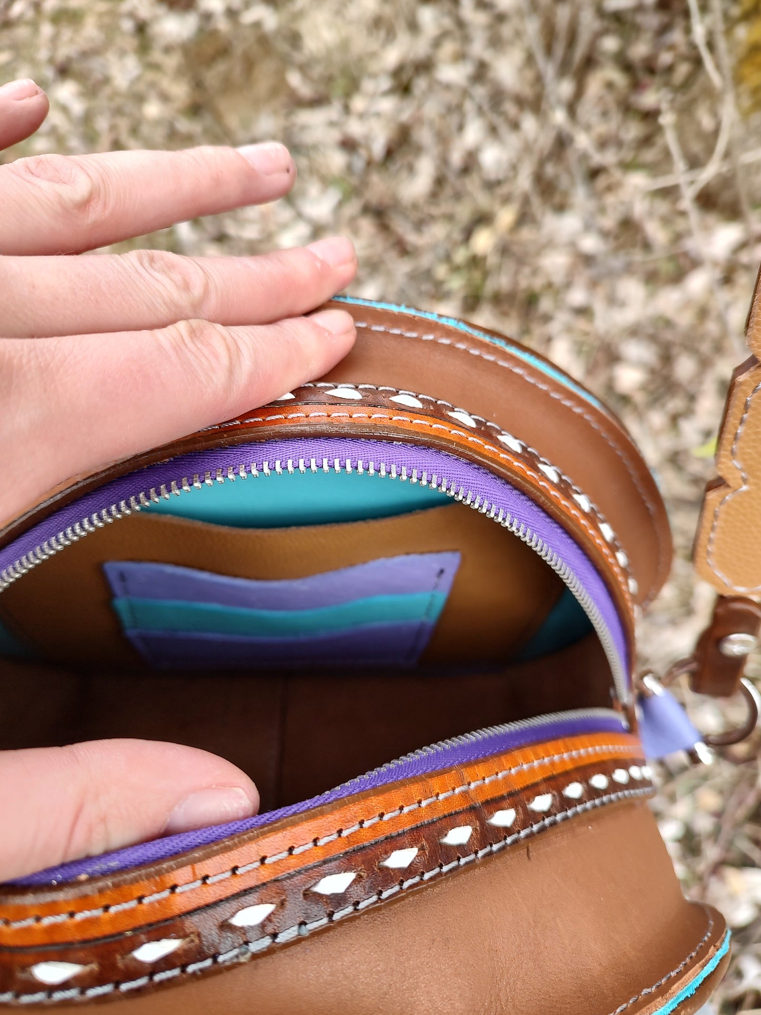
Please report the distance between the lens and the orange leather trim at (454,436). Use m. 0.212
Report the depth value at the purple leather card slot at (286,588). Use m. 0.261
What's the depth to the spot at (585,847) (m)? 0.215
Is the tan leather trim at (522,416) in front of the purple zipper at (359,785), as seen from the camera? no
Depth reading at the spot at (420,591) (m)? 0.268
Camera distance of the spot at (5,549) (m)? 0.206
